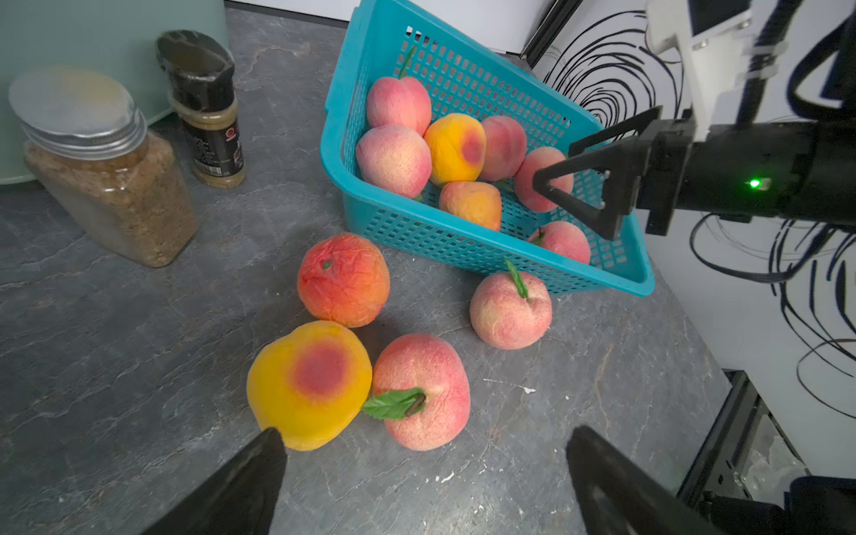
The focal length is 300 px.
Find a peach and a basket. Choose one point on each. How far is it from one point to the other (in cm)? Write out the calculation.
Peach: pixel (343, 275), depth ≈ 21.6 cm
Basket: pixel (474, 84), depth ≈ 38.2 cm
Gap in the image plane ≈ 25.7 cm
Depth gap = 38.2 - 21.6 = 16.6 cm
Straight-line distance = √(gap in the image plane² + depth gap²) = √(25.7² + 16.6²) = 30.6 cm
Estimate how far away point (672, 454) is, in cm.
38.2
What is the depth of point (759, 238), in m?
0.483
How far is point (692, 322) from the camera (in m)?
0.575
